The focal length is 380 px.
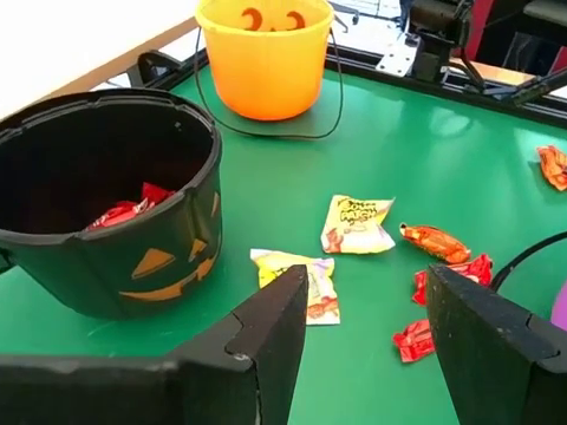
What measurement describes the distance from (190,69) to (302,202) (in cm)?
34.7

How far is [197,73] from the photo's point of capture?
61.2 cm

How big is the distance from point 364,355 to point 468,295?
0.26m

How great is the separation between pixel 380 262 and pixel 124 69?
54.1cm

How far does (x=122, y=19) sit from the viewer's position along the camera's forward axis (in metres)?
0.75

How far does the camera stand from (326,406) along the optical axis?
0.29m

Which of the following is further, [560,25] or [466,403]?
[560,25]

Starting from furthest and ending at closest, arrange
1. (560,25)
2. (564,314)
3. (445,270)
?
(560,25) > (564,314) > (445,270)

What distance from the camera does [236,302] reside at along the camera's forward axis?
0.35 m

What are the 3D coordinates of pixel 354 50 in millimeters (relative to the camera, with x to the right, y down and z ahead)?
(131, -296, 690)

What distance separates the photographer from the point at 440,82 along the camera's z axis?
60.9 centimetres

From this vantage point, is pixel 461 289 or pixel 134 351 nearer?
pixel 461 289

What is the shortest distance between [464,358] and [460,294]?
0.01 metres

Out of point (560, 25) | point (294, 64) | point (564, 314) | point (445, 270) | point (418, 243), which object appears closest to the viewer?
point (445, 270)

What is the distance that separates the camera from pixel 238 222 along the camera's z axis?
16.47 inches

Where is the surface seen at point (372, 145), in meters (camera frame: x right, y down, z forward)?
(0.122, -0.091, 0.514)

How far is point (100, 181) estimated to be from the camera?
387mm

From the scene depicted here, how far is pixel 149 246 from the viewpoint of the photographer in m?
0.26

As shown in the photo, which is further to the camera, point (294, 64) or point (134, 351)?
point (294, 64)

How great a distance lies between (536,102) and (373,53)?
0.939 ft

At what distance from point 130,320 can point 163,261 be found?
0.322ft

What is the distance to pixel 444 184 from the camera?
0.46 metres

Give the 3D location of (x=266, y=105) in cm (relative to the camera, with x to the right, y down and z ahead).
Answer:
(-2.2, -14.2, 51.5)
